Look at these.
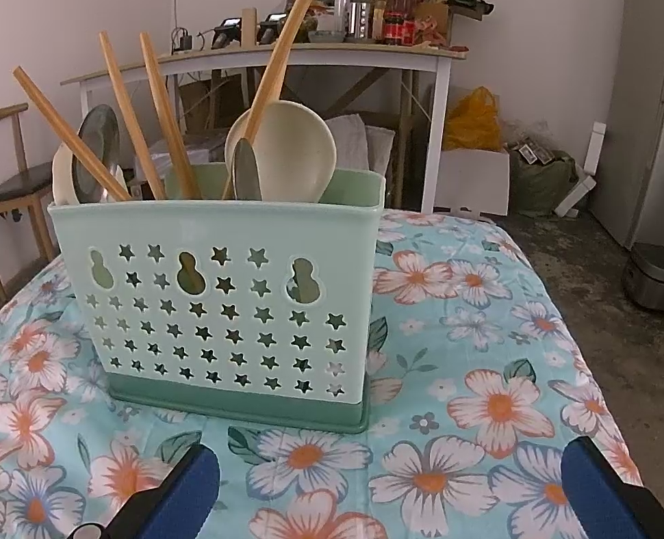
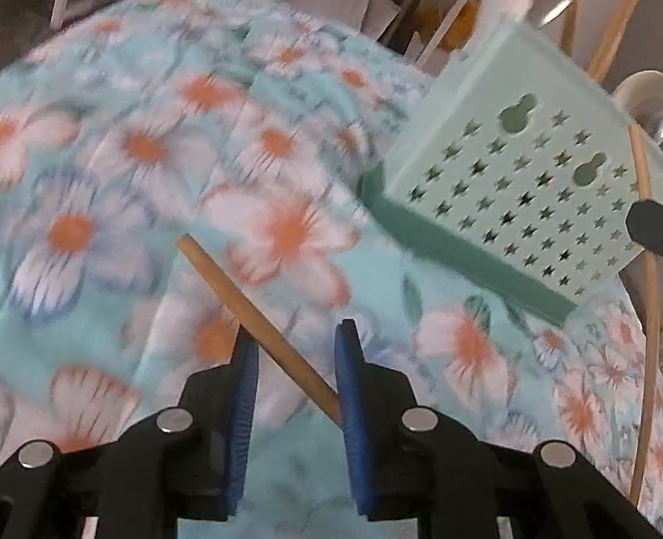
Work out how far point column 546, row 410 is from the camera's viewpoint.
The picture puts point column 546, row 410 at a depth of 9.1 in.
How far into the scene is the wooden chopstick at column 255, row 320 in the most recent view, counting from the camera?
From the lens, the wooden chopstick at column 255, row 320 in the most recent view is about 4.8 in away.
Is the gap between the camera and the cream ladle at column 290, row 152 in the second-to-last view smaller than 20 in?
Yep
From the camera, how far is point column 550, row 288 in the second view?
Along the camera's viewing axis, point column 550, row 288 in the second view is 11.5 in out.
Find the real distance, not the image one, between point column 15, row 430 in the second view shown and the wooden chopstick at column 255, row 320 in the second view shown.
Straight-line distance, point column 15, row 430 in the second view shown to the wooden chopstick at column 255, row 320 in the second view shown: 3.1 in.
